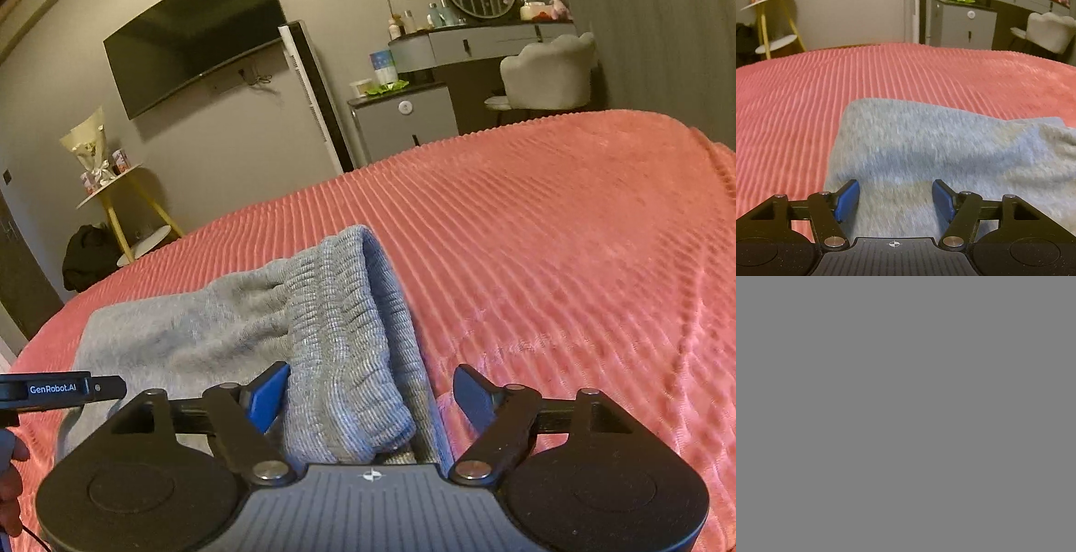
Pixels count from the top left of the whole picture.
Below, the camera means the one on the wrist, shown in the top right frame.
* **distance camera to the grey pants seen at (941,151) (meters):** 0.145
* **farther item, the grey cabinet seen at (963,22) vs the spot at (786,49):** spot at (786,49)
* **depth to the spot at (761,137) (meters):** 0.239
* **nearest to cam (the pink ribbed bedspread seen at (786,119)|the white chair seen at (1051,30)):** pink ribbed bedspread
